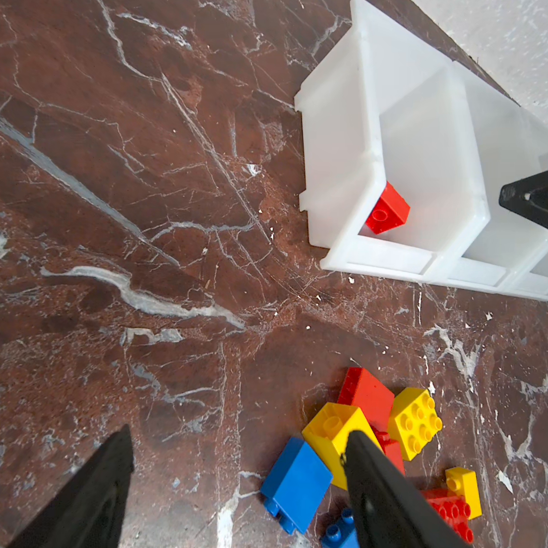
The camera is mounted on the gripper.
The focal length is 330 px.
(1) To push the yellow brick at (x=414, y=425) closer to the blue brick at (x=295, y=485), which way in the camera image should the gripper shove it, left or right?
Solution: left
(2) From the middle of the image, which direction, right or left, should a sideways sweep go so that it reaches the border having never met the white container at (x=408, y=122)?
Solution: left
(3) If I stand where the camera is, which way do I move my hand to go from the small red lego at (x=388, y=216) to the blue brick at (x=295, y=485), left or right?
Solution: left
